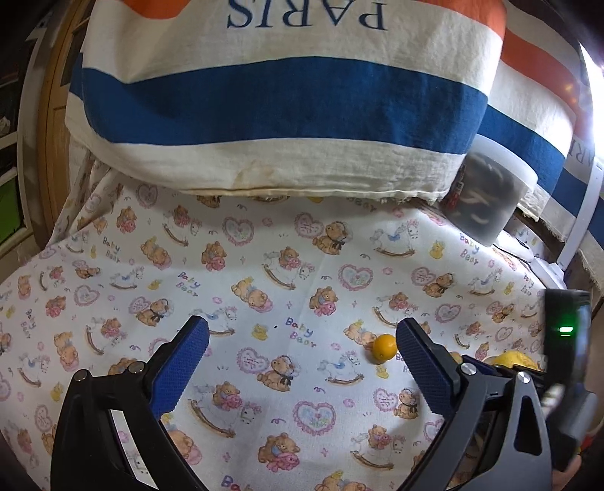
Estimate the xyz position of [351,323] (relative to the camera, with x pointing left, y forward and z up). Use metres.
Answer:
(-0.057, 0.249, -0.080)

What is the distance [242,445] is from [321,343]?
0.425 ft

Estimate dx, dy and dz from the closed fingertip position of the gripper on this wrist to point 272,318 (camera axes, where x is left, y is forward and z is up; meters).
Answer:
(0.029, 0.102, -0.034)

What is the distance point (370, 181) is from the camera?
0.161 meters

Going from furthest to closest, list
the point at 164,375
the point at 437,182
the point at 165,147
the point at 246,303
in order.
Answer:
the point at 246,303 → the point at 437,182 → the point at 165,147 → the point at 164,375

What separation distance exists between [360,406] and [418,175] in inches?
8.00

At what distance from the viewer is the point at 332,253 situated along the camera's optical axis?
0.757 feet

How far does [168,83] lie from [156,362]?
0.184 meters

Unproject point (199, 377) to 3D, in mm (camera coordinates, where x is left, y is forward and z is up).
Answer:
(81, 155, -101)

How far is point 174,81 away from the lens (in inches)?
4.75

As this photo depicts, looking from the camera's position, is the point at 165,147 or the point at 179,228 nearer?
the point at 165,147

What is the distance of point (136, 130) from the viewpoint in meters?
0.130

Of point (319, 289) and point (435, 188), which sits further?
point (319, 289)

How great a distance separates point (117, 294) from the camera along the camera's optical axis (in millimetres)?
196

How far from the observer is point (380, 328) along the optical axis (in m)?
0.249

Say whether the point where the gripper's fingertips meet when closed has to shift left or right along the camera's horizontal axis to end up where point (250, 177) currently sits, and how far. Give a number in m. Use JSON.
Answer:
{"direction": "left", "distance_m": 0.036}

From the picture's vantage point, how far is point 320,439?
0.137 metres

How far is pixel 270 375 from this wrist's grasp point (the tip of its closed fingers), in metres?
0.089

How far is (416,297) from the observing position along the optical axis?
23.6cm

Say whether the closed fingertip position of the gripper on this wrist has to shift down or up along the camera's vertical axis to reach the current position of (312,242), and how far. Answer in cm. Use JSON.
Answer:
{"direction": "up", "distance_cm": 4.5}

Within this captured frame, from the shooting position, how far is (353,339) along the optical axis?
23.7cm

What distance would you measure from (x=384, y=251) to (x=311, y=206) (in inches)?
3.28

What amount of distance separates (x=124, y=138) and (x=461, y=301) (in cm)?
38.0

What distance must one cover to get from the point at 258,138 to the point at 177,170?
66 millimetres

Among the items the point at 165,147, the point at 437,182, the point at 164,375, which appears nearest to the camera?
the point at 164,375

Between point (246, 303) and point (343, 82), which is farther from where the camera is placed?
point (246, 303)

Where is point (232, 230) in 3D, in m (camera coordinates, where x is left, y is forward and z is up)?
(0.072, 0.237, 0.023)
